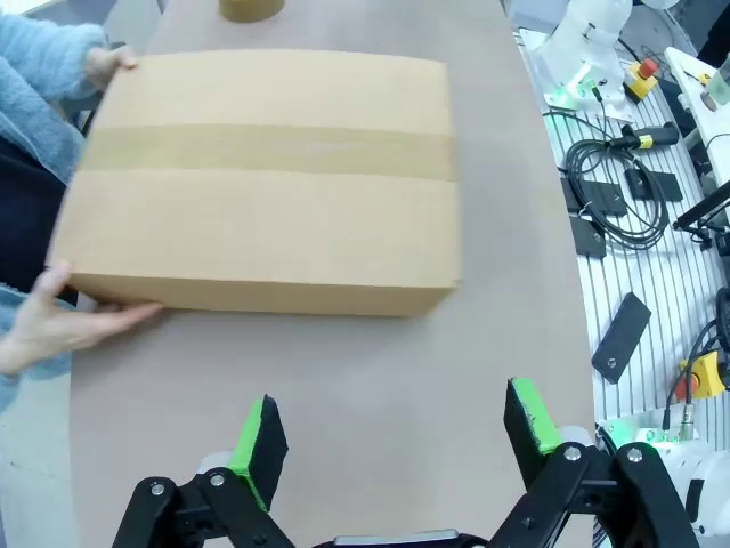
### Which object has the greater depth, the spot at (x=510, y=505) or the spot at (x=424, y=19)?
Looks like the spot at (x=424, y=19).

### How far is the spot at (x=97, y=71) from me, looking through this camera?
It's roughly 15 inches from the lens.

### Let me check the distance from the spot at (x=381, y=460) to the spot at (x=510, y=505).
It's about 6 inches.

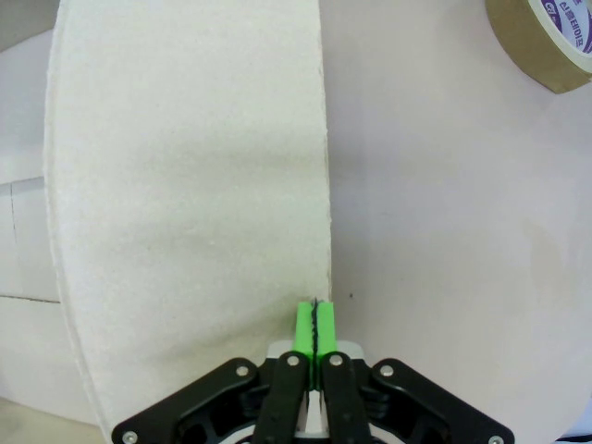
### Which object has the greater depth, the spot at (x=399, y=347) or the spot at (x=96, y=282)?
Looks like the spot at (x=399, y=347).

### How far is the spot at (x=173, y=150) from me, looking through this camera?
It's roughly 5 inches from the lens.

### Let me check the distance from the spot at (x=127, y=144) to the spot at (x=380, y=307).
It's about 7 inches.

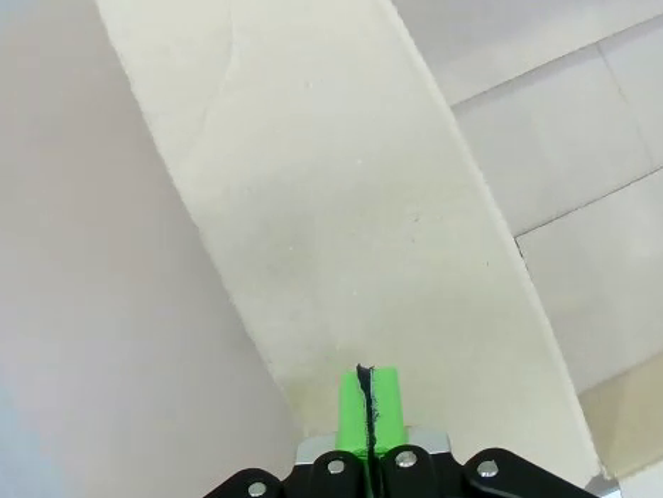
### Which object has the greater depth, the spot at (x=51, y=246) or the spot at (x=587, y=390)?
Looks like the spot at (x=51, y=246).

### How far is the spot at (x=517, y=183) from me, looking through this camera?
It's roughly 13 inches from the lens.

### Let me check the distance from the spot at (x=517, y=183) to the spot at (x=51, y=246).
It's about 15 inches.

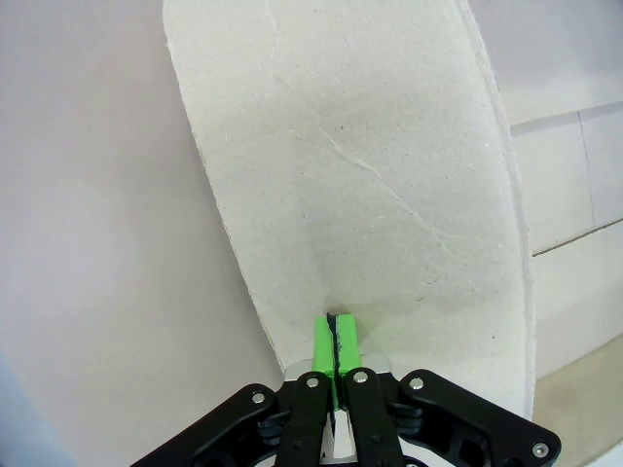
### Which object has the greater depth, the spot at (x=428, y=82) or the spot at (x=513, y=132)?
Looks like the spot at (x=513, y=132).

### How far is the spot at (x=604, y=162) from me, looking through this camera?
It's roughly 8 inches from the lens.

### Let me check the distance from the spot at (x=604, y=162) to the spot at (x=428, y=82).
It's about 8 inches.

